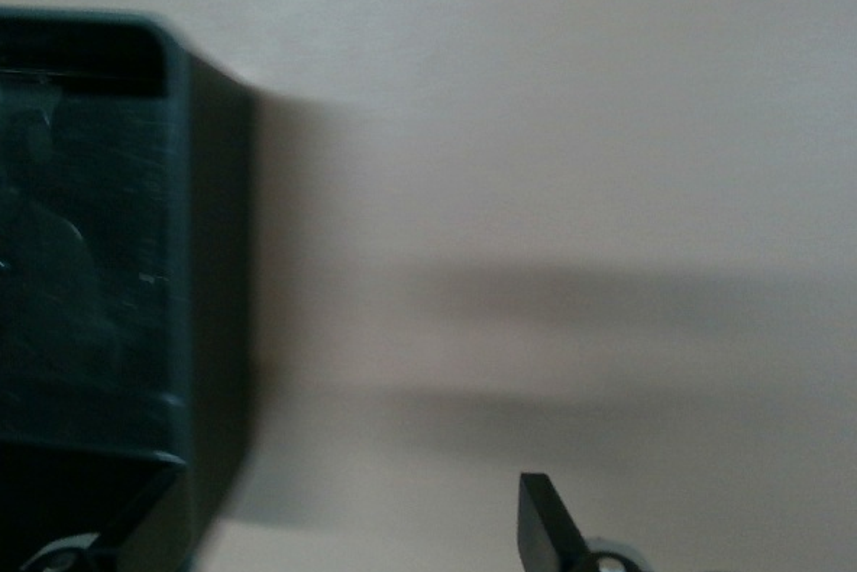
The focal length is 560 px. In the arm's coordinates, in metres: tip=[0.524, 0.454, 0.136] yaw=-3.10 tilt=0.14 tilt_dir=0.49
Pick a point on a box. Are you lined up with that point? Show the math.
Box: pixel (61, 222)
Spot straight below the gripper: (408, 344)
Gap right in the picture ≈ -0.195 m
Gap up in the picture ≈ 0.069 m
Picture right, in the arm's axes = (cos(yaw), sin(yaw)) = (cos(-3.10), sin(-3.10)) = (-0.999, -0.042)
Picture up, in the arm's axes = (-sin(yaw), cos(yaw)) = (0.042, -0.999)
Move = gap right × picture right + gap up × picture up = -0.195 × (-0.999, -0.042) + 0.069 × (0.042, -0.999) = (0.198, -0.061) m
New position = tip + move = (0.524, 0.454) + (0.198, -0.061) = (0.722, 0.393) m
Distance to move = √(0.198² + (-0.061)²) = 0.207 m
Lined up (within 0.02 m)? 0.207 ≥ 0.02, so no
